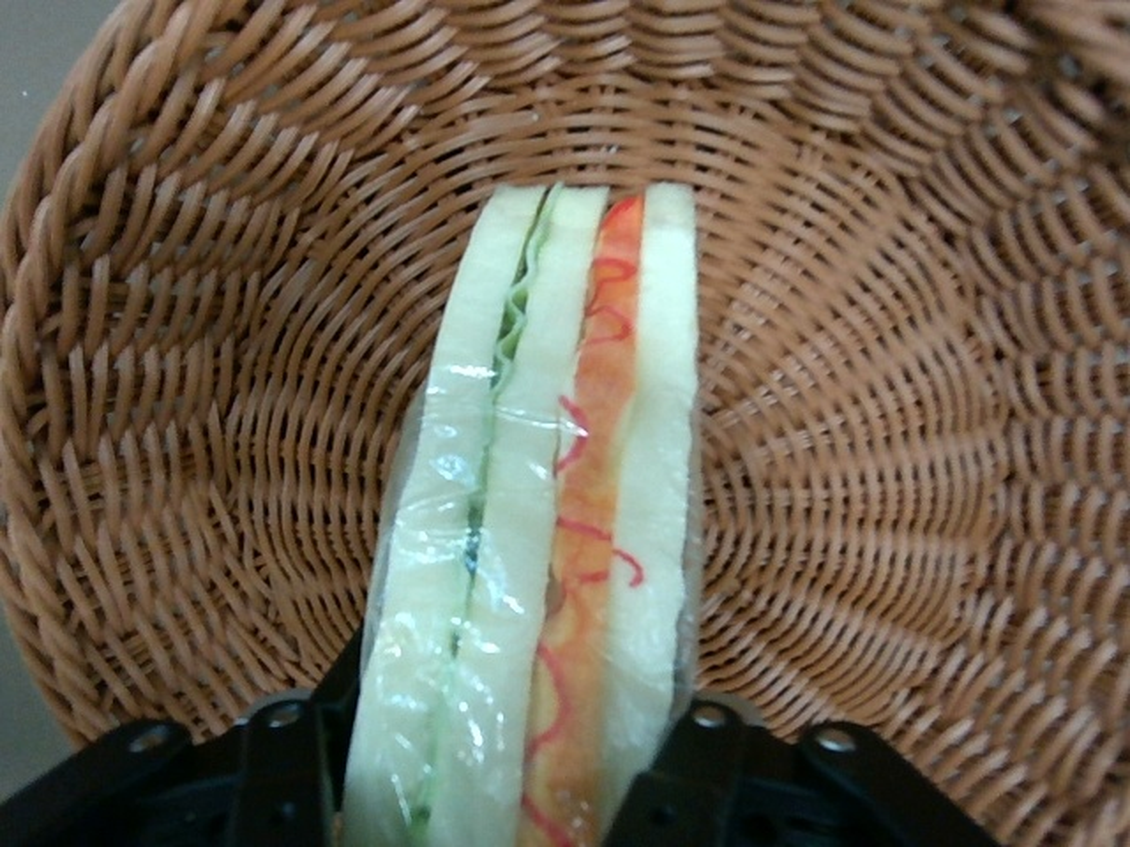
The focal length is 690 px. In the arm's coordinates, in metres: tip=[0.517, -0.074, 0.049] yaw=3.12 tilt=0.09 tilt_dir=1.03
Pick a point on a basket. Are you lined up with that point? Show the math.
Basket: at (210, 442)
Where the gripper would land: (533, 581)
Offset right in the picture ≈ -0.089 m
Offset up in the picture ≈ 0.043 m
Picture right, in the arm's axes = (cos(yaw), sin(yaw)) = (cos(3.12), sin(3.12)) = (-1.000, 0.022)
Picture up, in the arm's axes = (-sin(yaw), cos(yaw)) = (-0.022, -1.000)
Move = offset right * picture right + offset up * picture up = -0.089 * (-1.000, 0.022) + 0.043 * (-0.022, -1.000) = (0.088, -0.045) m
Goal = tip + move = (0.517, -0.074) + (0.088, -0.045) = (0.605, -0.119) m
Distance to move = sqrt(0.088^2 + (-0.045)^2) = 0.099 m
Lined up (within 0.02 m)? 0.099 >= 0.02, so no
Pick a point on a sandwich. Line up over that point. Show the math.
Sandwich: at (546, 494)
Where the gripper would land: (533, 581)
Offset right in the picture ≈ 0.011 m
Offset up in the picture ≈ 0.053 m
Picture right, in the arm's axes = (cos(yaw), sin(yaw)) = (cos(3.12), sin(3.12)) = (-1.000, 0.022)
Picture up, in the arm's axes = (-sin(yaw), cos(yaw)) = (-0.022, -1.000)
Move = offset right * picture right + offset up * picture up = 0.011 * (-1.000, 0.022) + 0.053 * (-0.022, -1.000) = (-0.012, -0.053) m
Goal = tip + move = (0.517, -0.074) + (-0.012, -0.053) = (0.505, -0.127) m
Distance to move = sqrt((-0.012)^2 + (-0.053)^2) = 0.054 m
Lined up already (within 0.02 m)? 0.054 >= 0.02, so no
